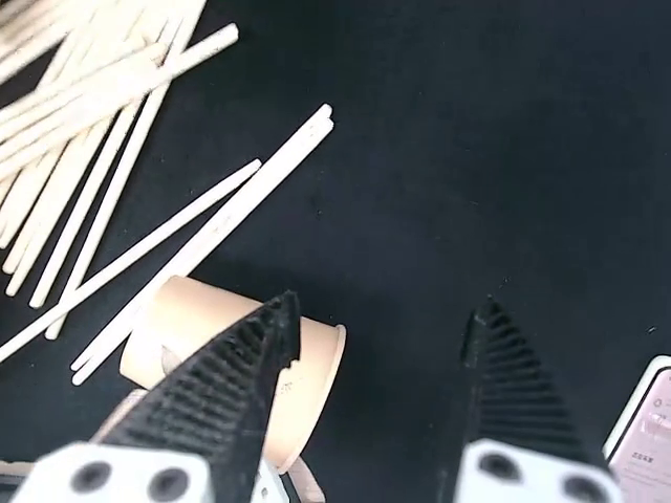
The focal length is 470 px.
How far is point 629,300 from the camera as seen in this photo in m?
0.263

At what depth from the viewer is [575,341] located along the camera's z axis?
26.5cm

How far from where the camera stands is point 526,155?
0.246 meters

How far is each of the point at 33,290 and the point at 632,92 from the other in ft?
1.057

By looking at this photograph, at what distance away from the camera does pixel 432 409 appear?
0.269m

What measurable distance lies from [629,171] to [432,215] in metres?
0.106

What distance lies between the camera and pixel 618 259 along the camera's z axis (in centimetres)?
25.9

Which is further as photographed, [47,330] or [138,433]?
[47,330]

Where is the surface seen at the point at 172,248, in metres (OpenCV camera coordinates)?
(-0.081, 0.002, 0.244)

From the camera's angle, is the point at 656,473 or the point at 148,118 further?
the point at 656,473

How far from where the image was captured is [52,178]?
23.2cm

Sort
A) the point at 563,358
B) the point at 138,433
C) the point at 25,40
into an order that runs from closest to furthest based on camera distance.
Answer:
the point at 138,433 < the point at 25,40 < the point at 563,358

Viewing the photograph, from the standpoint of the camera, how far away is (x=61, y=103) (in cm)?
22.6

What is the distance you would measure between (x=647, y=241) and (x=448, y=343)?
121 mm

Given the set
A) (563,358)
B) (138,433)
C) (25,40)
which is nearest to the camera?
(138,433)

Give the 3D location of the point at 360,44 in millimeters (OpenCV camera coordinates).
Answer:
(15, -97, 232)

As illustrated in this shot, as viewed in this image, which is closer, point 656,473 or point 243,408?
point 243,408

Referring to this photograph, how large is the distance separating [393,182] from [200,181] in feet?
0.320

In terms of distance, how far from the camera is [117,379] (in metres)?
0.254

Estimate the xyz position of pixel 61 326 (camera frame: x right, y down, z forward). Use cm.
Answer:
(-13.8, 4.2, 24.7)

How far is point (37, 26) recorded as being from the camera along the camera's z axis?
21.9 cm

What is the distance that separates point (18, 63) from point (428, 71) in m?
0.194

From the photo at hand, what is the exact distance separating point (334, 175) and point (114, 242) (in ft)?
0.381
